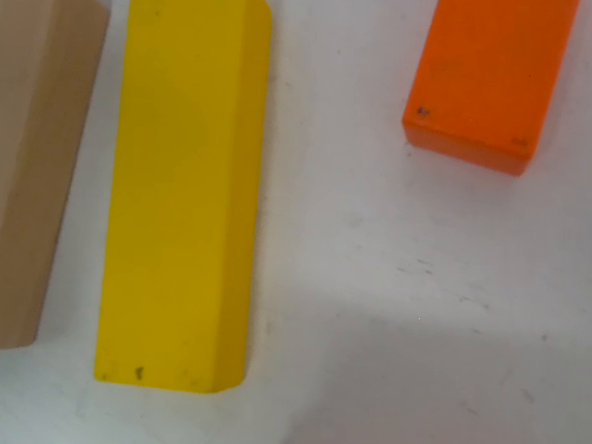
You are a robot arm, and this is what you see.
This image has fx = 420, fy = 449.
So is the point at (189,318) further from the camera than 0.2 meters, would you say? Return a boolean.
false
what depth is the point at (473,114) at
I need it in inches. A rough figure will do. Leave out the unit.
3
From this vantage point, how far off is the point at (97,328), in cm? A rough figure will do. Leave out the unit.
11
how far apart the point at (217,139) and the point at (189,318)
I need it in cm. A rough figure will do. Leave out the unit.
4
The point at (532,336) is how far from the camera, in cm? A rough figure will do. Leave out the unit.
8
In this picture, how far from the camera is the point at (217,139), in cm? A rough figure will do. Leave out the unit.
10
